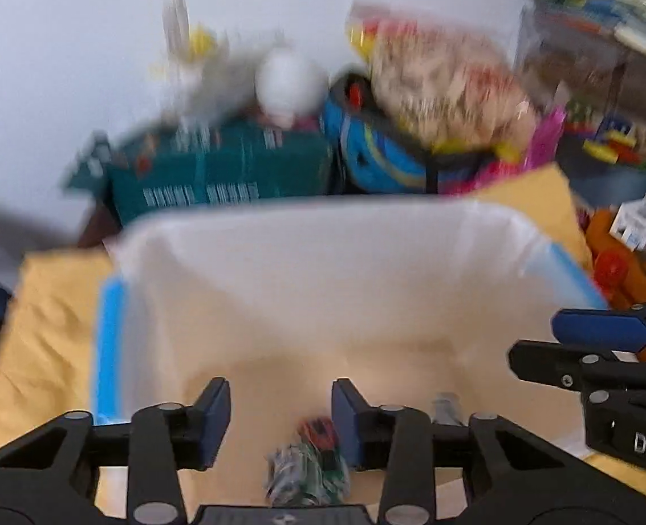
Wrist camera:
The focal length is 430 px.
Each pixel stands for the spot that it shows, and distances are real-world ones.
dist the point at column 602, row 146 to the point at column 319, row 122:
37 cm
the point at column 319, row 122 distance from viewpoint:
47 cm
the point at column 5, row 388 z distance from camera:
24 cm
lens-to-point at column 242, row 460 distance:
24 cm
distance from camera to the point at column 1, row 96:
47 cm
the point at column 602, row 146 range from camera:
45 cm
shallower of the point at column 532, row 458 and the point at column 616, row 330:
the point at column 532, row 458
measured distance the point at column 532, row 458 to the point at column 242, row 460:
20 cm
